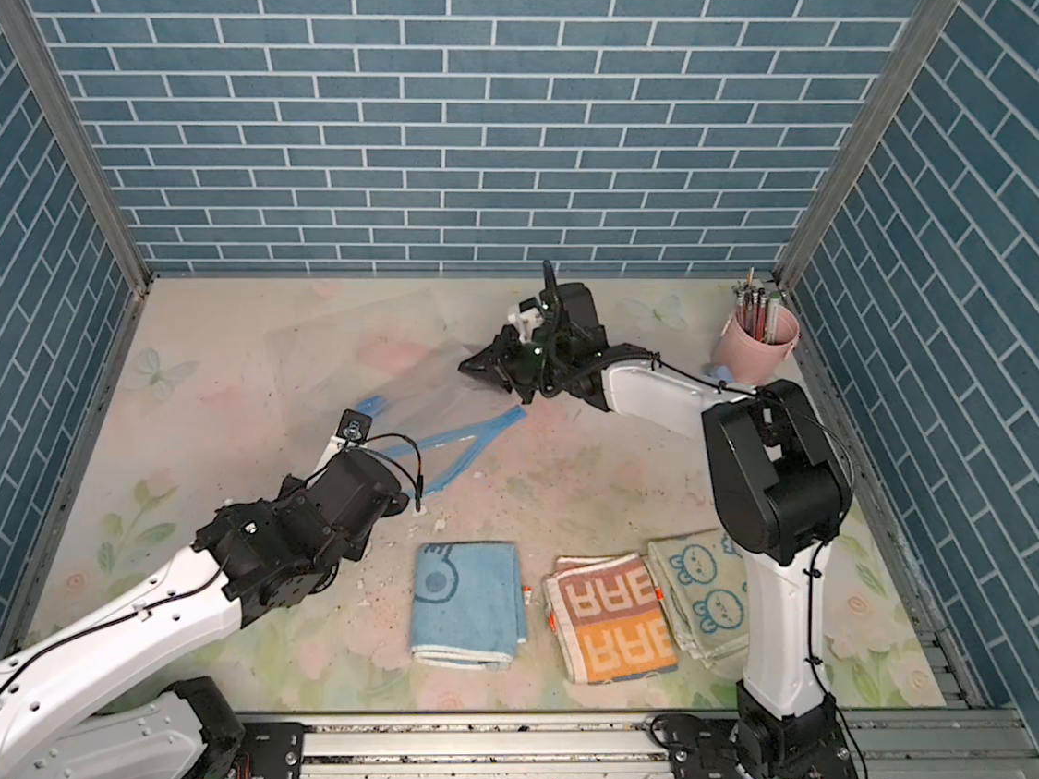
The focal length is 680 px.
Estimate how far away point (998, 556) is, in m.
0.803
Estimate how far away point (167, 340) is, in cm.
114.2
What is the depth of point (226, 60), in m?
0.956
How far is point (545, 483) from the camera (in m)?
0.977
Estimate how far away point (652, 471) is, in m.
1.004
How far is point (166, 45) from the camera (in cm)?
93.8
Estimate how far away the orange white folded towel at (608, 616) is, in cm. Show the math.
Endpoints: (553, 626), (664, 607)
Physical size: about 14.2 cm
Size in the image = sqrt((664 - 553)^2 + (626 - 607)^2) = 113 px
Depth = focal length * physical size / size in the image = 680 * 14.2 / 113 = 85.5 cm
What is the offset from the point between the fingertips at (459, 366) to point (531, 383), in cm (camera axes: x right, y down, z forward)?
9.2, 1.8, -8.8
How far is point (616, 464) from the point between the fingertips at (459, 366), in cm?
27.4
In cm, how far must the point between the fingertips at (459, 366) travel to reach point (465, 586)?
29.8
